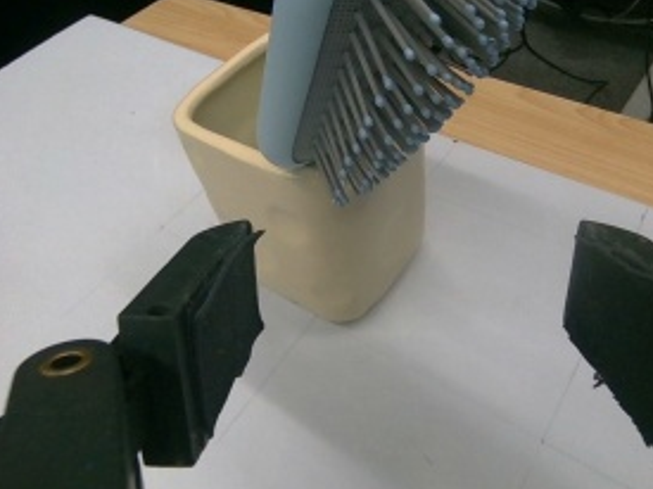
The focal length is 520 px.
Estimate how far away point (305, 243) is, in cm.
20.2
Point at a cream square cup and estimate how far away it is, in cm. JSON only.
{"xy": [335, 250], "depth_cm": 20.5}
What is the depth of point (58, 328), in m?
0.27
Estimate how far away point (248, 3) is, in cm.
142.7
